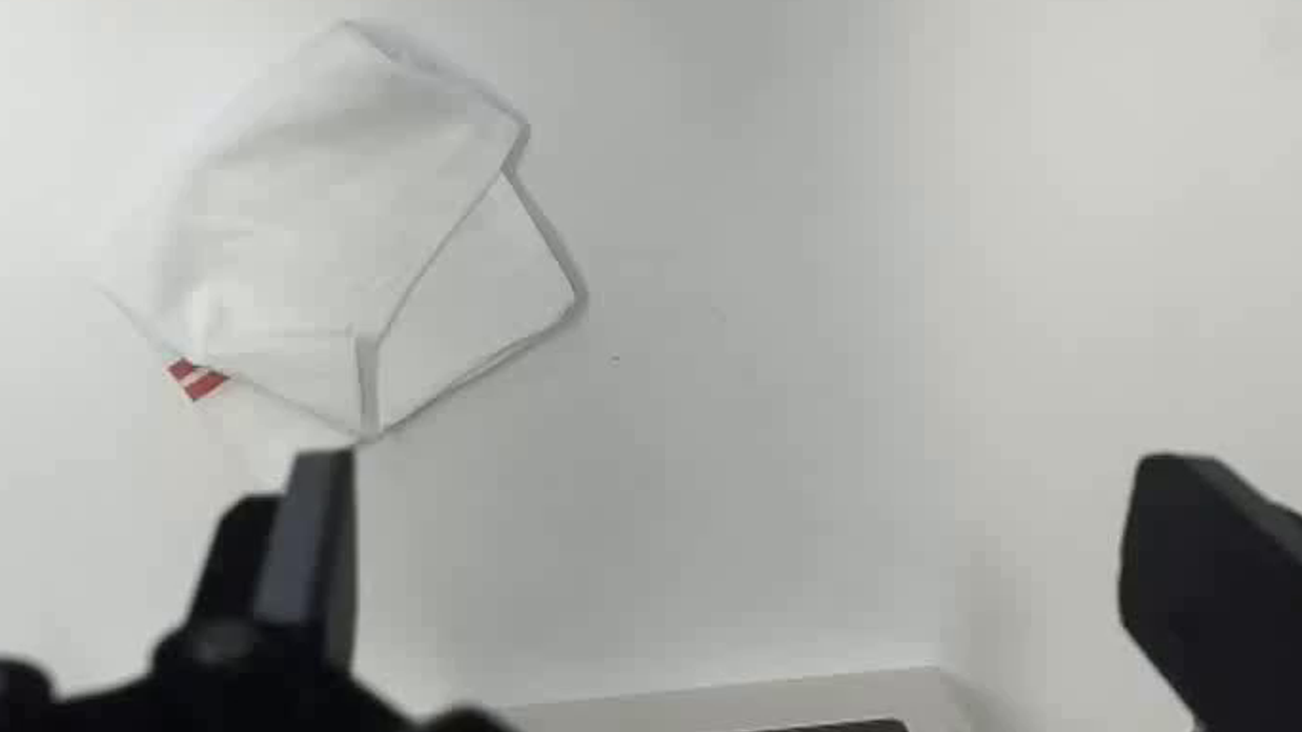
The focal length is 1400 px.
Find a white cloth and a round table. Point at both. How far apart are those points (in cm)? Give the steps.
White cloth: at (334, 218), depth ≈ 68.7 cm
Round table: at (965, 143), depth ≈ 67.8 cm
Offset across the image ≈ 30.9 cm
Depth offset = 68.7 - 67.8 = 0.9 cm
Distance = √(offset across the image² + depth offset²) = √(30.9² + 0.9²) = 30.9 cm
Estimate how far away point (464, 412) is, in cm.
74.2
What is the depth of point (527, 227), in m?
0.694
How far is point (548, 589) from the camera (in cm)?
78.2
